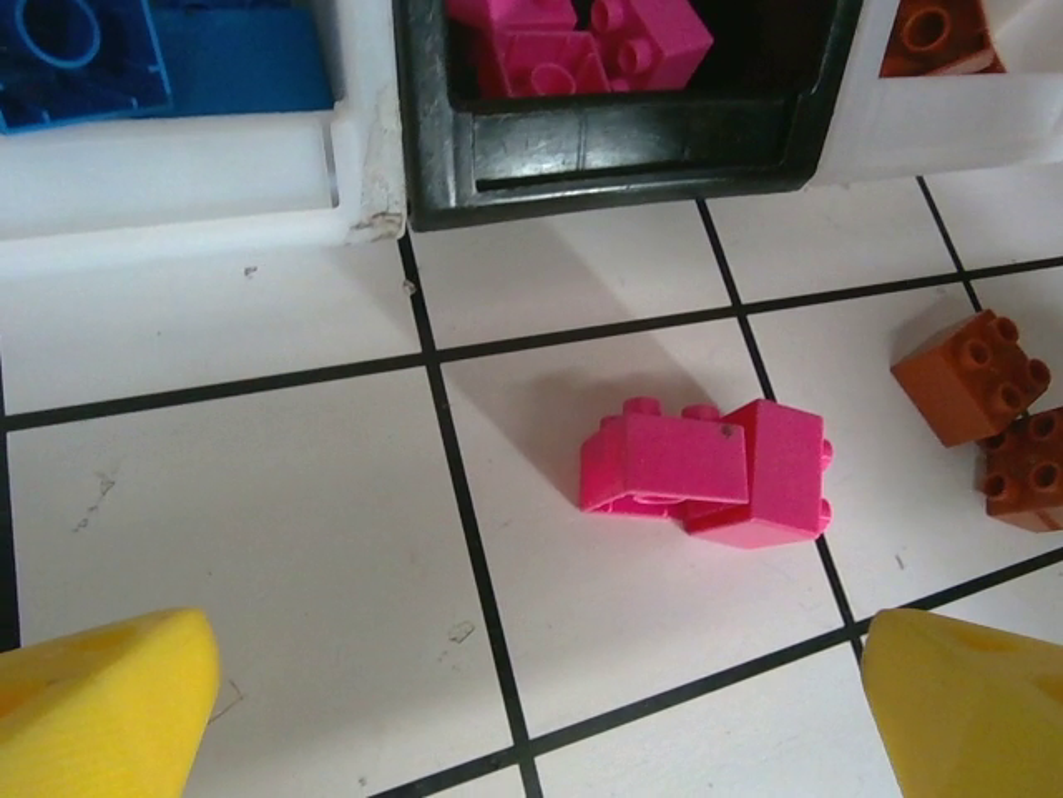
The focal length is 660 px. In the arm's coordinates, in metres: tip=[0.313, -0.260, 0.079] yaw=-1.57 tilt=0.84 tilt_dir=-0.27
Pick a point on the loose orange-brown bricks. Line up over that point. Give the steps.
Loose orange-brown bricks: pixel (969, 376)
Spot straight below the gripper: (451, 638)
Offset right in the image: about 0.152 m
Offset up in the image: about 0.076 m
Image right, in the arm's axes = (cos(yaw), sin(yaw)) = (cos(-1.57), sin(-1.57)) = (0.001, -1.000)
Image up, in the arm's axes = (-sin(yaw), cos(yaw)) = (1.000, 0.001)
Move = offset right * image right + offset up * image up = 0.152 * (0.001, -1.000) + 0.076 * (1.000, 0.001) = (0.076, -0.152) m
New position = tip + move = (0.313, -0.260) + (0.076, -0.152) = (0.389, -0.412) m
Distance to move = sqrt(0.076^2 + (-0.152)^2) = 0.170 m
Lined up before the move (within 0.02 m)? 0.170 >= 0.02, so no
